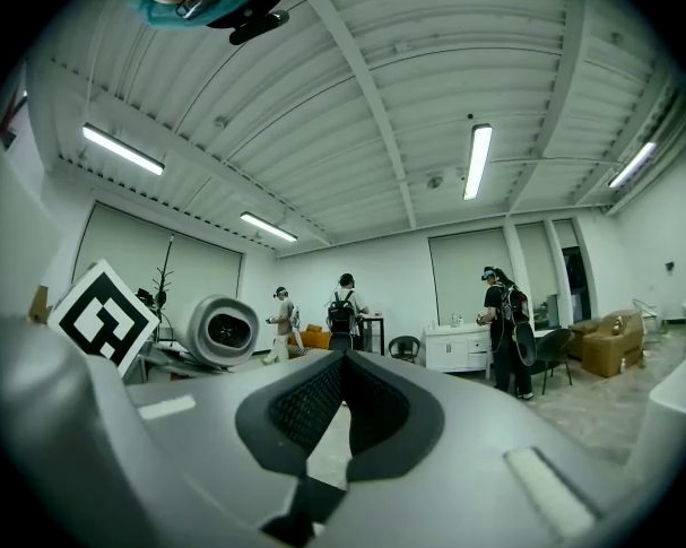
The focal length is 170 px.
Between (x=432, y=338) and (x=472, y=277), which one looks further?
(x=472, y=277)

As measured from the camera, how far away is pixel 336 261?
13.364ft

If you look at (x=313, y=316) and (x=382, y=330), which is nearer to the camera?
(x=382, y=330)

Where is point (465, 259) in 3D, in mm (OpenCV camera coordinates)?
(2424, -283, 2967)

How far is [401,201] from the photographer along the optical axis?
8.803 feet

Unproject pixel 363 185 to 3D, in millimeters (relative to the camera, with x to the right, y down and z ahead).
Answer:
(296, -1301, 2347)

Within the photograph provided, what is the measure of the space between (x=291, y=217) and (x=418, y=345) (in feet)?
10.61

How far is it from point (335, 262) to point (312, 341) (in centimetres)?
191.1

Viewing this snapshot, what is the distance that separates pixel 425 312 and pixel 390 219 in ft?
6.39

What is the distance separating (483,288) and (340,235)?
10.531 ft

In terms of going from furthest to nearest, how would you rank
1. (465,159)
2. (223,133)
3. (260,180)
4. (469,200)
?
1. (469,200)
2. (260,180)
3. (465,159)
4. (223,133)

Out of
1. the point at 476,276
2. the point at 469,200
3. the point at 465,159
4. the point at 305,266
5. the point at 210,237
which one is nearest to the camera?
the point at 465,159

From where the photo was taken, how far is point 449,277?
3.04 metres

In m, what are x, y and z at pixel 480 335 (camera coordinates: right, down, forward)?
(2.130, 0.964, 2.151)

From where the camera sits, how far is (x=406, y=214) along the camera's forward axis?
10.000 feet

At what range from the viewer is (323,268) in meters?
4.18

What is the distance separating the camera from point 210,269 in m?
3.35

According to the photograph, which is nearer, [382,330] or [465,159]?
[465,159]

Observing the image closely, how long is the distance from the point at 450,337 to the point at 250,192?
371.2cm

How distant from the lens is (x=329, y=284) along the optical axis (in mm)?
4039

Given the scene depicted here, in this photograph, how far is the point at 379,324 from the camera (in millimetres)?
2906

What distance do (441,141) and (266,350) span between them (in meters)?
5.58

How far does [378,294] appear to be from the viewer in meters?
3.51
